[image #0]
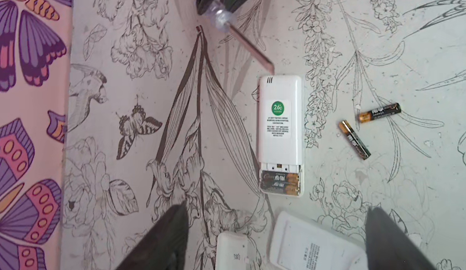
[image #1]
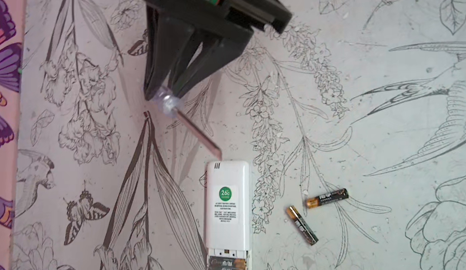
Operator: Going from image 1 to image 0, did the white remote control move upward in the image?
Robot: yes
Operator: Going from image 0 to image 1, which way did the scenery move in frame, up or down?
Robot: down
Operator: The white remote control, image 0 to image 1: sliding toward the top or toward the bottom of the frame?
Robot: toward the bottom
